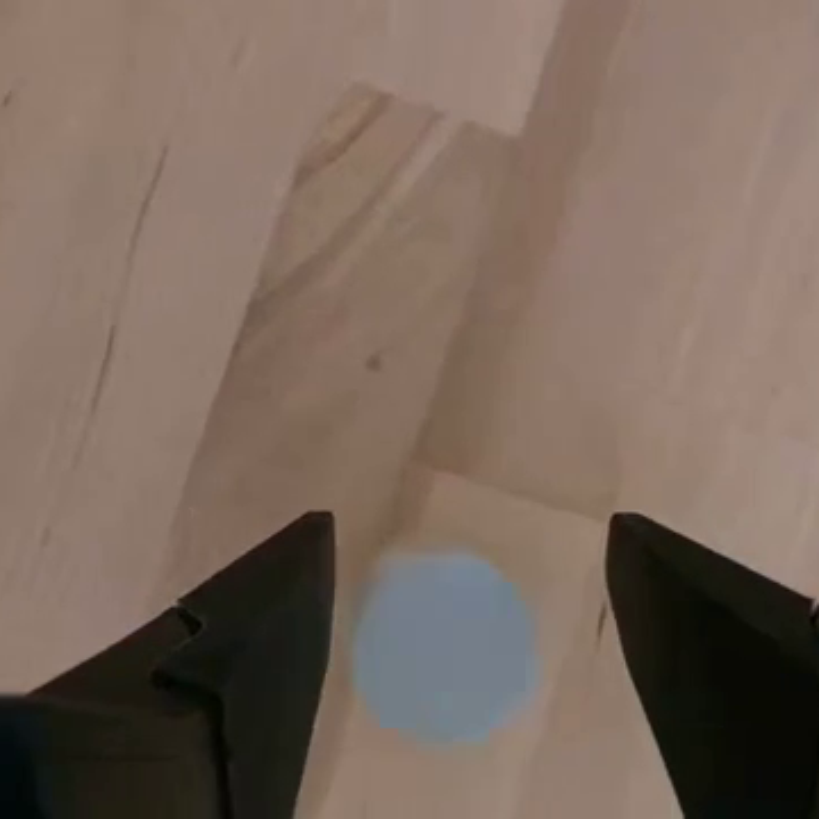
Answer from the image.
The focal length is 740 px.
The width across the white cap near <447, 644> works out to 3.8 centimeters.
